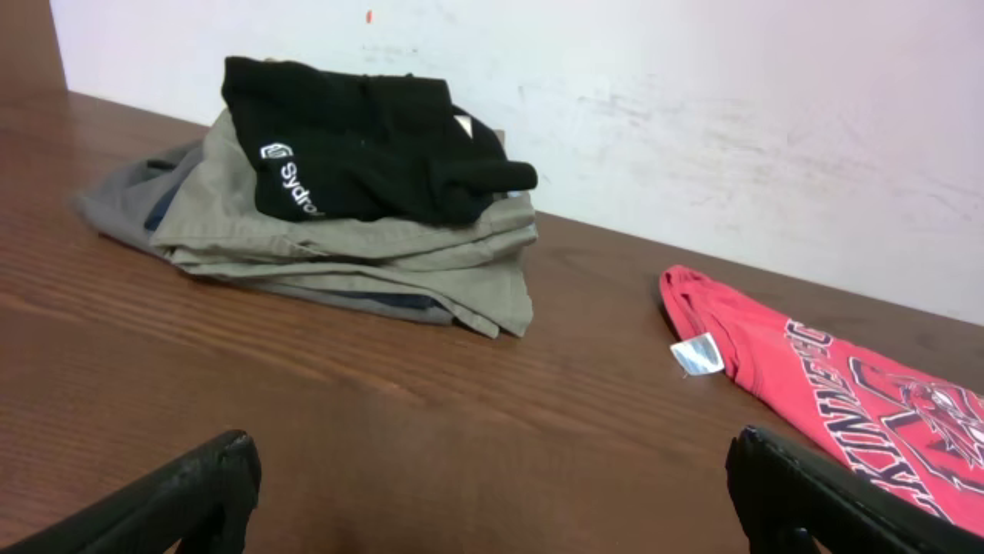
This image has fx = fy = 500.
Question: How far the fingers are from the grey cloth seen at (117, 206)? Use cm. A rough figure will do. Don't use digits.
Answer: forty centimetres

